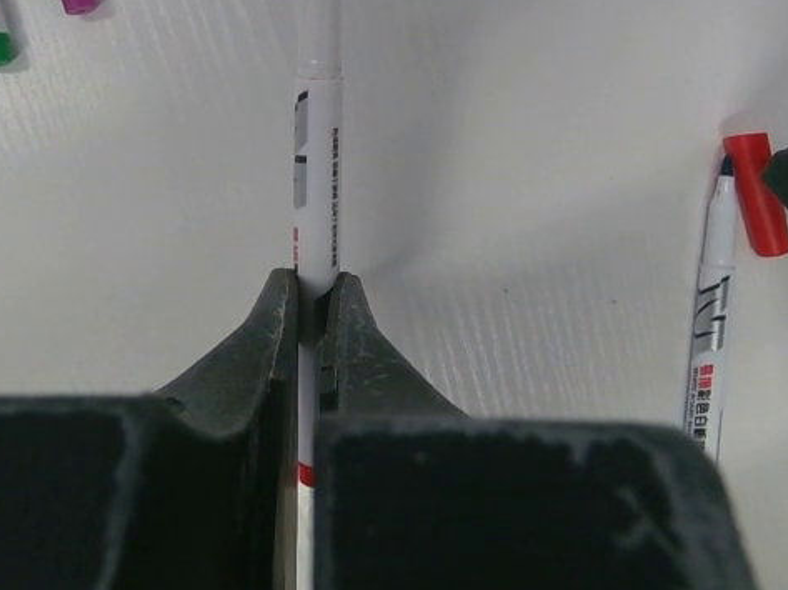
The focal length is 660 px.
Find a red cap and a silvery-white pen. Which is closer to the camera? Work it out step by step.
Red cap: at (748, 149), depth ≈ 20.4 cm
Silvery-white pen: at (315, 169), depth ≈ 13.4 cm
Depths: 13.4 < 20.4
Answer: silvery-white pen
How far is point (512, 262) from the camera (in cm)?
20.5
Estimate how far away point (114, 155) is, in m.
0.19
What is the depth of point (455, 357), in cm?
20.6
